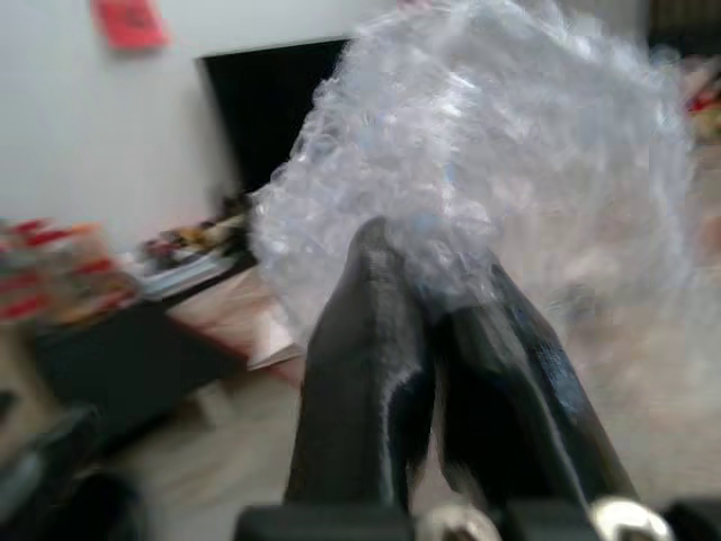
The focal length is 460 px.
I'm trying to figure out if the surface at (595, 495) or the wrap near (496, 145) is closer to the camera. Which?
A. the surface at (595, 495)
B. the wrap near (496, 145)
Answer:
A. the surface at (595, 495)
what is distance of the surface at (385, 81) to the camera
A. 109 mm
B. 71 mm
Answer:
A. 109 mm
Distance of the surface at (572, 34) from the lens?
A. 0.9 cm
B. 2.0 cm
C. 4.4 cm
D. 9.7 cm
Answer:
D. 9.7 cm
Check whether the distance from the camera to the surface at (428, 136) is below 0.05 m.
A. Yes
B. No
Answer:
B. No
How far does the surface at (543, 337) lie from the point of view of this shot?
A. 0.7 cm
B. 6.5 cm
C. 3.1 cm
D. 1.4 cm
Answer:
B. 6.5 cm
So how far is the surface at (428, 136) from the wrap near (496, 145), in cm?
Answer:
1.7 cm
